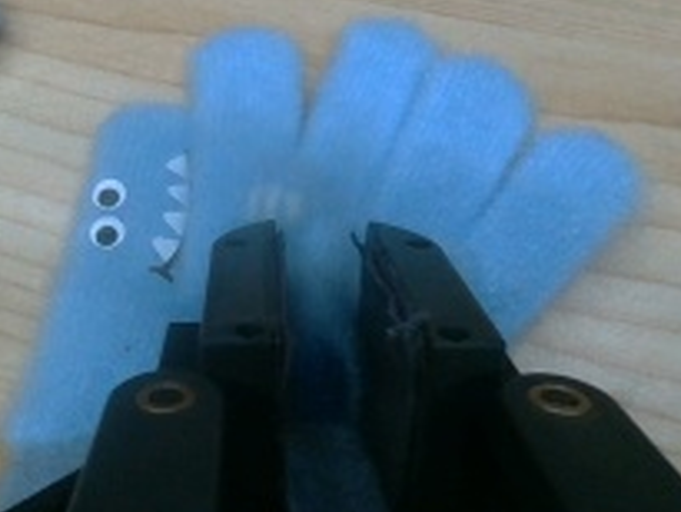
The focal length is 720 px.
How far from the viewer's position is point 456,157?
0.371 ft

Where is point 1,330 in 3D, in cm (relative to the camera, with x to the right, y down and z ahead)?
(-5.5, 1.2, 11.2)

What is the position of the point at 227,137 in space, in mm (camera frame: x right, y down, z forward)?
(-18, -18, 111)

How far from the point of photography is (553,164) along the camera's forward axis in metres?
0.112

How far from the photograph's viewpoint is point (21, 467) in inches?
3.57

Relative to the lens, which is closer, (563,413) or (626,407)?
(563,413)

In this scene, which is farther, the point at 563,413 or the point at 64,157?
the point at 64,157

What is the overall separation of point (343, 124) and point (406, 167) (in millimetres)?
12

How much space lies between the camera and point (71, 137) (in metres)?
0.128

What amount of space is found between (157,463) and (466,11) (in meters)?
0.117

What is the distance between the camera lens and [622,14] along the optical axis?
151 mm

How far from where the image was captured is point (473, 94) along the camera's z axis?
118mm

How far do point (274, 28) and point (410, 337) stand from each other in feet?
0.282

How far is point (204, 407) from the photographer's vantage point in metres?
0.069

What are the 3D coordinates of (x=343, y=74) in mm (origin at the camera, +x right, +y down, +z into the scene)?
(0, -30, 120)

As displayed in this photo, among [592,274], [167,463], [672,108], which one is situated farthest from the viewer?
[672,108]

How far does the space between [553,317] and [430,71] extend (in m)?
0.044

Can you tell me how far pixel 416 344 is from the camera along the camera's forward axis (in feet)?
0.254

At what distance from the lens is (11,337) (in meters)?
0.111

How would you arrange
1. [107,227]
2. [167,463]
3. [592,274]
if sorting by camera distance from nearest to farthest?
[167,463] → [107,227] → [592,274]

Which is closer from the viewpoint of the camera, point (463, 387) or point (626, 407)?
point (463, 387)

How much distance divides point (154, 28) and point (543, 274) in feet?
0.288

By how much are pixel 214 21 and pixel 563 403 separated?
10.3 cm
